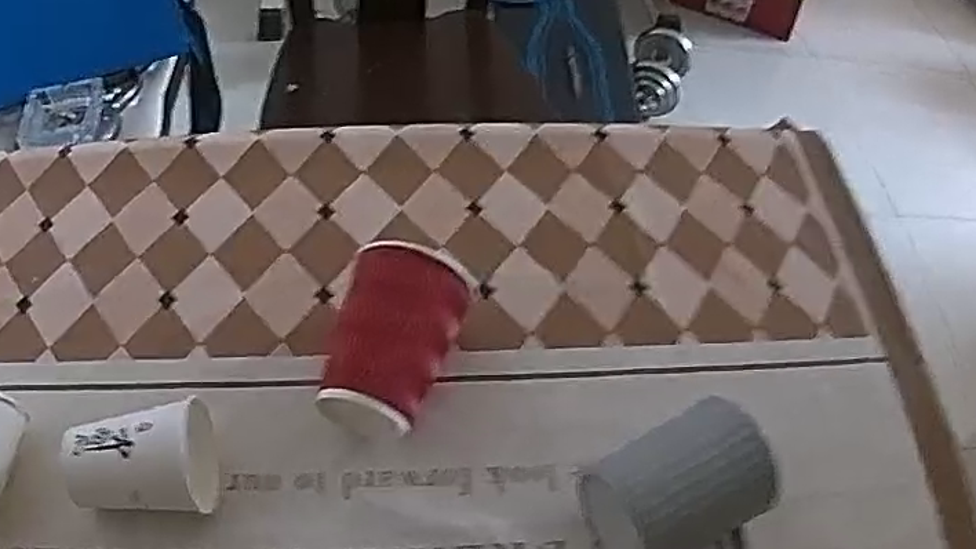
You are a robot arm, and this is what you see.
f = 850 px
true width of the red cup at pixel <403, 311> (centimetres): 7.5
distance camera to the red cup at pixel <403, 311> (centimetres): 54.8
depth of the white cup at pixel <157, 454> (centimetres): 48.9
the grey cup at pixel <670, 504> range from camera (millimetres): 473
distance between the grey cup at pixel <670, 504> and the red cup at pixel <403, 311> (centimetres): 20.7
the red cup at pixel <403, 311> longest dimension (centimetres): 13.0
